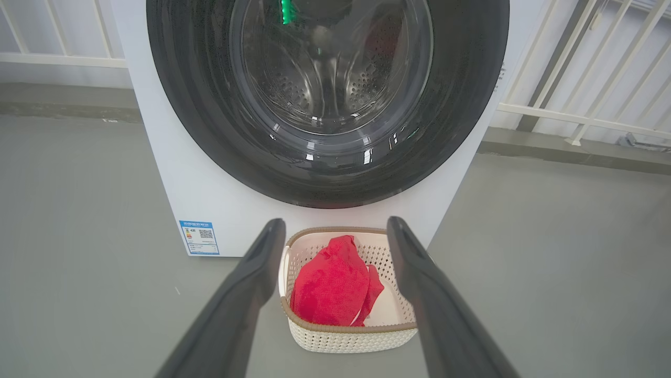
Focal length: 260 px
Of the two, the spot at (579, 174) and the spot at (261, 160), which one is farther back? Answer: The spot at (579, 174).
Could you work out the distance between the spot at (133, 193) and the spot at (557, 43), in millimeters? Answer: 1986 millimeters.
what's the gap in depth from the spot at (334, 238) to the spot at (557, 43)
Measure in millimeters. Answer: 707 millimeters.
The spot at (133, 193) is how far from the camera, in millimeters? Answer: 719 millimeters.
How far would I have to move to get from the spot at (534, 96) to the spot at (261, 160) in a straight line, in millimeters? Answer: 1699 millimeters.
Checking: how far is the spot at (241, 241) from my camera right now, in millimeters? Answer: 602 millimeters.
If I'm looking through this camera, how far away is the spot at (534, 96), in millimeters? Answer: 1428 millimeters.
